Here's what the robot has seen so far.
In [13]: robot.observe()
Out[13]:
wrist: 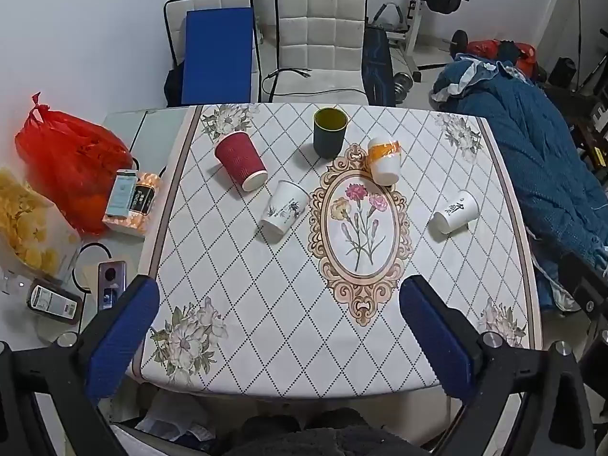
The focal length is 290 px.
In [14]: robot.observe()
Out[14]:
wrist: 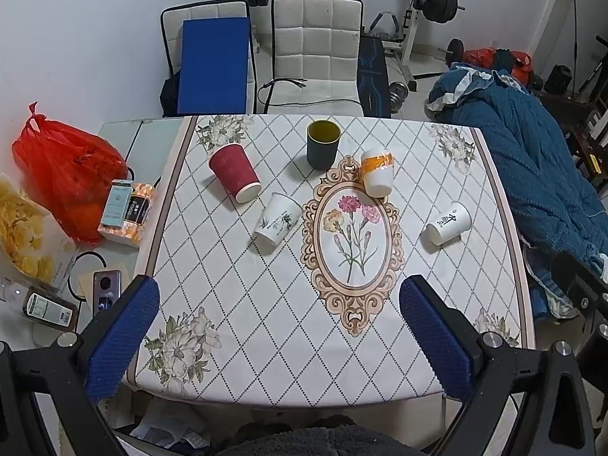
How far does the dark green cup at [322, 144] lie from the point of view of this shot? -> 23.9 inches
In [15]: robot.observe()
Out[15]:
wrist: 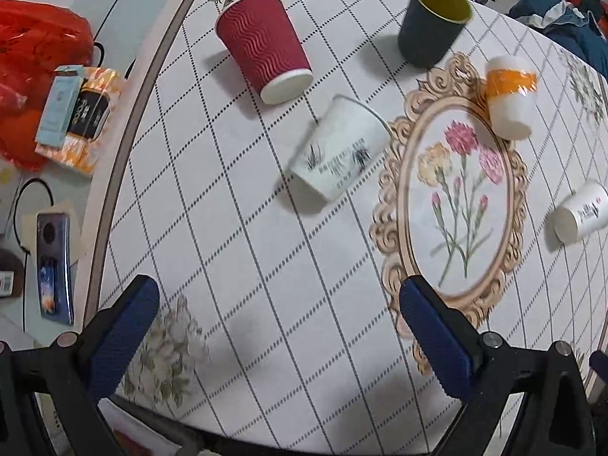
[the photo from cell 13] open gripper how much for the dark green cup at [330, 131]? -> 2.7 inches
